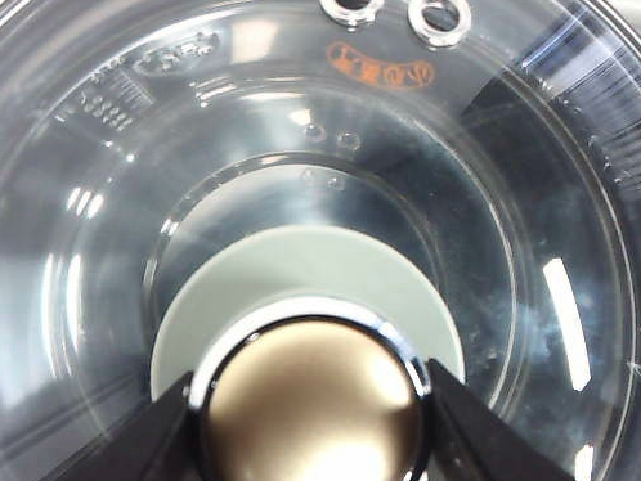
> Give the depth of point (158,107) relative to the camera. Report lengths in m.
about 0.216 m
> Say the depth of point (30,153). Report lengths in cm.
about 18.9 cm
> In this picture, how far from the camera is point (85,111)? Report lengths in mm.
about 195 mm
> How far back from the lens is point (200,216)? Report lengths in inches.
about 10.6 in
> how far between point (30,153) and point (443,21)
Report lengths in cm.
about 13.5 cm
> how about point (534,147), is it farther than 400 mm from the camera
nope
